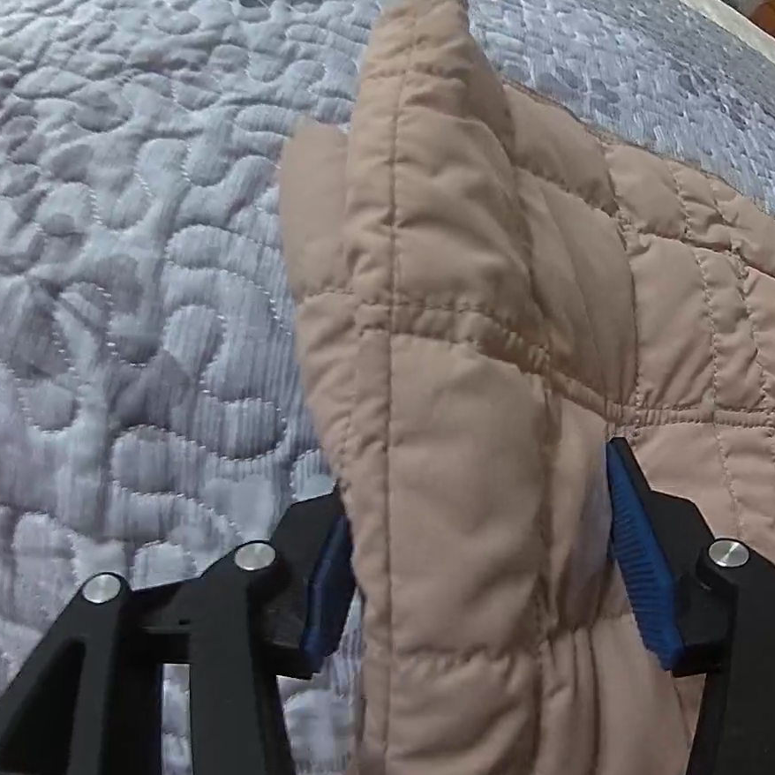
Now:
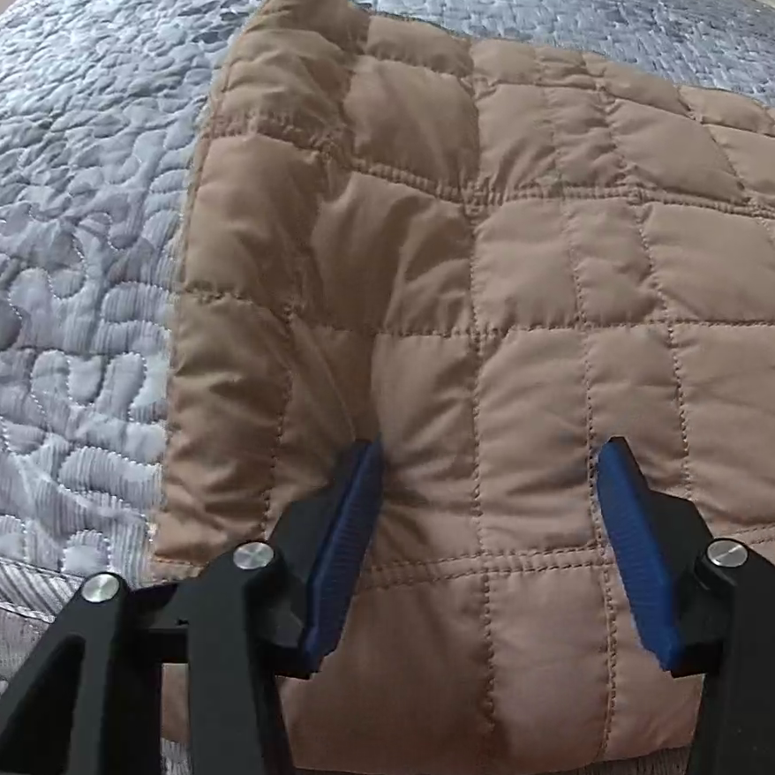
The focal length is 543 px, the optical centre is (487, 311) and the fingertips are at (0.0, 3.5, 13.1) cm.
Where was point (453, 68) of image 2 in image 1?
[604, 200]
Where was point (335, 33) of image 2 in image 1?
[493, 125]
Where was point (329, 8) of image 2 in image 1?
[483, 73]
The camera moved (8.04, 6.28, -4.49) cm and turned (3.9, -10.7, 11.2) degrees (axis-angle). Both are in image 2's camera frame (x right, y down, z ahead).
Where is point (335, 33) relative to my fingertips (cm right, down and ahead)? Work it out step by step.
In image 1: (493, 125)
Lens distortion: too large to triangulate
Depth ≈ 18.1 cm
Right of the camera ≈ -5.7 cm
Down from the camera ≈ -10.5 cm
From the fingertips = (right, down, depth) − fingertips = (-5.7, -10.5, 18.1) − (0.0, 3.5, 13.1) = (-5.7, -14.0, 5.0) cm
If I closed now, would that point be between the fingertips? no
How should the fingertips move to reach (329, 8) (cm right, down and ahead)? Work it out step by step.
In image 1: (483, 73)
Lens distortion: too large to triangulate
Depth ≈ 18.8 cm
Right of the camera ≈ -6.4 cm
Down from the camera ≈ -12.2 cm
From the fingertips = (right, down, depth) − fingertips = (-6.4, -12.2, 18.8) − (0.0, 3.5, 13.1) = (-6.4, -15.7, 5.7) cm
If I closed now, would that point be between the fingertips? no
